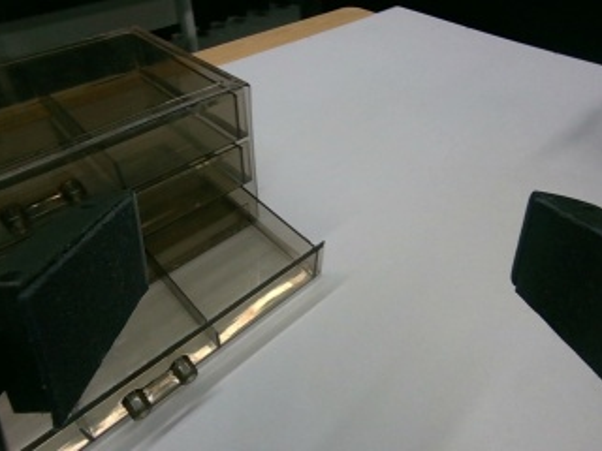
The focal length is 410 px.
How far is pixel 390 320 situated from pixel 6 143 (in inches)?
10.63

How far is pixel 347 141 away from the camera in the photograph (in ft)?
1.24

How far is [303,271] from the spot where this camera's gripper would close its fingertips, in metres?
0.14

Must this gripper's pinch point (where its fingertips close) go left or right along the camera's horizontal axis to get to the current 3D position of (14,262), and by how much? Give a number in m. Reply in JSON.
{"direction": "left", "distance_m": 0.055}

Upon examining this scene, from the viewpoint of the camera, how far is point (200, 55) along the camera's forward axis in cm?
57.7

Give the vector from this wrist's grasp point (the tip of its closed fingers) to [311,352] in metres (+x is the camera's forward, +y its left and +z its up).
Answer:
(0.114, 0.004, -0.068)

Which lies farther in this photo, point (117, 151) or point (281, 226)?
point (281, 226)

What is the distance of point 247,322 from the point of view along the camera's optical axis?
0.23 m

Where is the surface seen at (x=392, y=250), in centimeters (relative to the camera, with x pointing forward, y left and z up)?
(28.1, -6.3, -1.7)

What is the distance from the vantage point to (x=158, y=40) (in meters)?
0.27

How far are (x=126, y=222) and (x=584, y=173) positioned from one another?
0.38 m

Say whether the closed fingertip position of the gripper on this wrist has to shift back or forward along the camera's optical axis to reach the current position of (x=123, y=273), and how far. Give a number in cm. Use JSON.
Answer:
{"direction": "back", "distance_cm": 2.6}

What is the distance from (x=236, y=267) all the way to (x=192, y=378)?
0.270 ft

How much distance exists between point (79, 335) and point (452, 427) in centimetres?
18.7

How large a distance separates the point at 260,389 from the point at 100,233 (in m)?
0.16

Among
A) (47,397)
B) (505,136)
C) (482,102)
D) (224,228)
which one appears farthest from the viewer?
(482,102)

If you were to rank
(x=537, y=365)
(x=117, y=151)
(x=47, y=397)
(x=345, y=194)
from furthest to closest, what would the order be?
(x=345, y=194), (x=537, y=365), (x=117, y=151), (x=47, y=397)

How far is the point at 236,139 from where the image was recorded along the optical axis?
0.793 feet

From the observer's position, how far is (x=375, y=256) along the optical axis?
27.7 centimetres

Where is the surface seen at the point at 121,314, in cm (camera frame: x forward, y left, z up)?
(8.4, 3.7, -1.9)

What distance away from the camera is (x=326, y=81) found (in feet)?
1.54

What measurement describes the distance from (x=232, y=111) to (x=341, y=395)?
0.16 m

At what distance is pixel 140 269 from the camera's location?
0.303ft

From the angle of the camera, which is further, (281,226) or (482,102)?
(482,102)

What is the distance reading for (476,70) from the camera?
0.49m

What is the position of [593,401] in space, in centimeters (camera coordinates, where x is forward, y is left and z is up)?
(20.6, -14.9, -9.0)

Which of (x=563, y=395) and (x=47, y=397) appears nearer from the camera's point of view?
(x=47, y=397)
